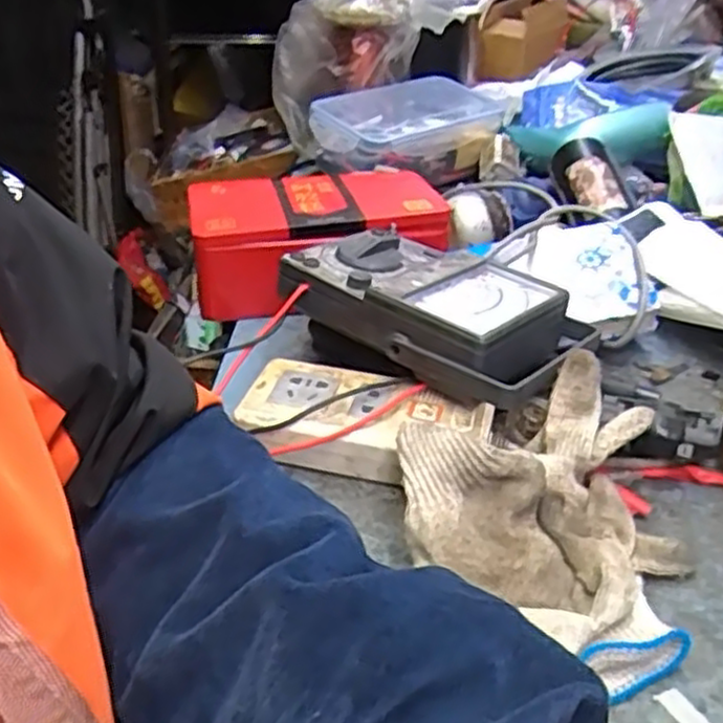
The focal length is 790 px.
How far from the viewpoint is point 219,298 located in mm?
631

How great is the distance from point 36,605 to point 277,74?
86.1 centimetres

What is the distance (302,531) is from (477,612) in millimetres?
74

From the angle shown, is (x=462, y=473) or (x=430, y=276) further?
(x=430, y=276)

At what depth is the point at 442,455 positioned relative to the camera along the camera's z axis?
403mm

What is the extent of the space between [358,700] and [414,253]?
1.249 ft

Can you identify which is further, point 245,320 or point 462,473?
point 245,320

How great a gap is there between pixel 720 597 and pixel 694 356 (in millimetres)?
251

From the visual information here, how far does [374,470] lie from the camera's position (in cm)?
45.3

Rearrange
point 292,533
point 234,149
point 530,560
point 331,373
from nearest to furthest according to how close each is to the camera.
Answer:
point 292,533, point 530,560, point 331,373, point 234,149

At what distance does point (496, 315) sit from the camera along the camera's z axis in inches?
19.87

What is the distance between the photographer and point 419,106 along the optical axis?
884mm

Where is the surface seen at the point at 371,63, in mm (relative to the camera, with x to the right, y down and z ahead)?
(12, -359, 945)

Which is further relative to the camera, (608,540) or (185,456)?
(608,540)

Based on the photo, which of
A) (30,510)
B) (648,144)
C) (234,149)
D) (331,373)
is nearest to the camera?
(30,510)

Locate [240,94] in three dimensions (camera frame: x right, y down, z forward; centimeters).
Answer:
(-30.5, -67.2, 197.4)

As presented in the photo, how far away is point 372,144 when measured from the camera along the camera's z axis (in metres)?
0.82

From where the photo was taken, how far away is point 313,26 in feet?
3.00

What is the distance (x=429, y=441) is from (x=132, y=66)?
1964 millimetres

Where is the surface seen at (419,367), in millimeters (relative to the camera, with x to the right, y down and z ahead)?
(35, 3, 475)

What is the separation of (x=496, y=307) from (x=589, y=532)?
16.7 centimetres

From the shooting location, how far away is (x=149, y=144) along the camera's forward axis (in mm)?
2029

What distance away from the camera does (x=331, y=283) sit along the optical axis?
0.51 m
